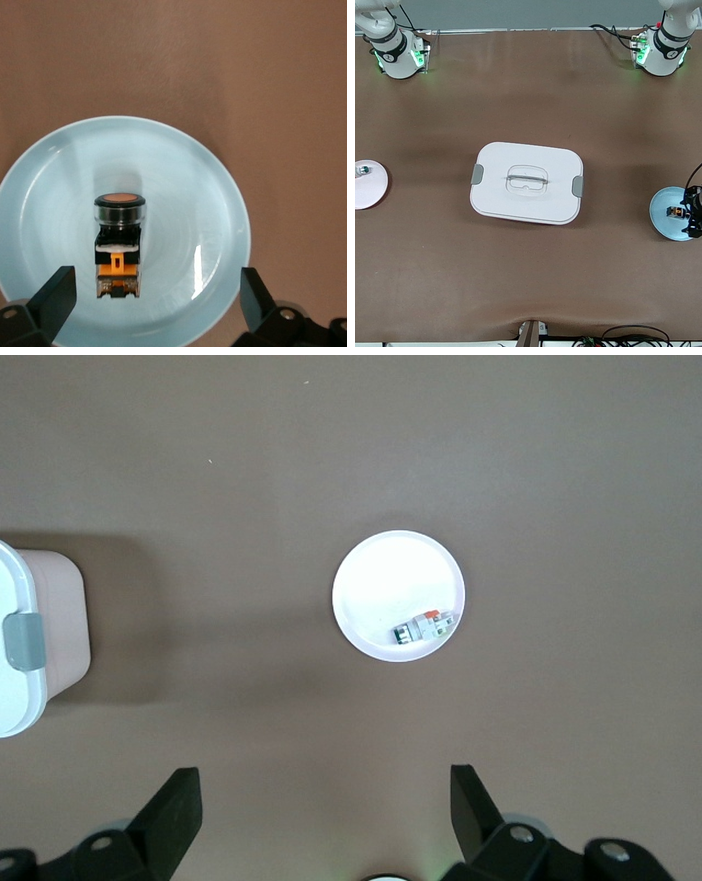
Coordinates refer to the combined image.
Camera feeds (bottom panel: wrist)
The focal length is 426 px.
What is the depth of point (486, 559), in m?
0.598
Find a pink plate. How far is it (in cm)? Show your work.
Pixel: (378, 590)
Opposite edges: (351, 644), (446, 549)
Apparent span = sqrt((446 - 351)^2 + (644 - 549)^2) = 134 px
Physical span ≈ 18.7 cm
Depth = focal length * physical span / apparent span = 426 * 18.7 / 134 = 59.4 cm
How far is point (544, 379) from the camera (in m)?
0.556
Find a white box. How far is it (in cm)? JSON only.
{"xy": [29, 629], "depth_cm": 46.3}
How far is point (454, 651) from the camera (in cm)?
62.2
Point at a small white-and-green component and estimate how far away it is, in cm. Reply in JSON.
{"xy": [422, 627], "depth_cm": 58.9}
